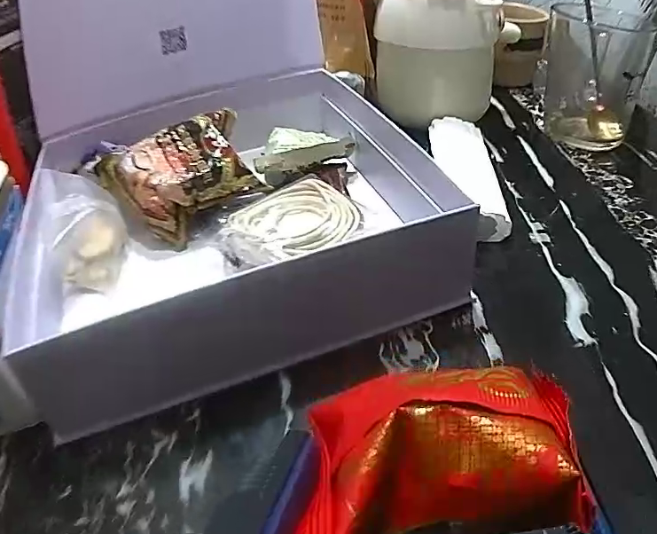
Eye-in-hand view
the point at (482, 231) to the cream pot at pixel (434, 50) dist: 6.1 inches
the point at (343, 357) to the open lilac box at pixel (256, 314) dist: 2.0 inches
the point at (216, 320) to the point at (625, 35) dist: 13.2 inches
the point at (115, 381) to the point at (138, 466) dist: 1.5 inches
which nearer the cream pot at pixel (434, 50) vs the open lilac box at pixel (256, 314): the open lilac box
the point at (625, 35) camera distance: 12.8 inches
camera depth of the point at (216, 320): 8.7 inches
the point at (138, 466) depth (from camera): 8.5 inches
